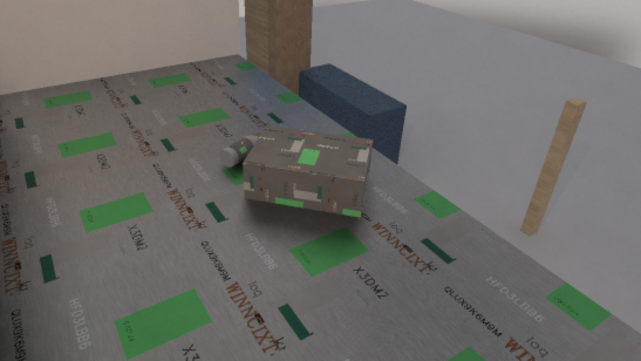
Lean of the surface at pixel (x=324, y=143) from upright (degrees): 90
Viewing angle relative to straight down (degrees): 55
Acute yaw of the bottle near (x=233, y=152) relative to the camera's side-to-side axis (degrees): 57
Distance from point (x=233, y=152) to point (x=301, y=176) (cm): 20.7
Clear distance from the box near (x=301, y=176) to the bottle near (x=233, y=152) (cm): 2.8
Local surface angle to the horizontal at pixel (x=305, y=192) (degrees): 90
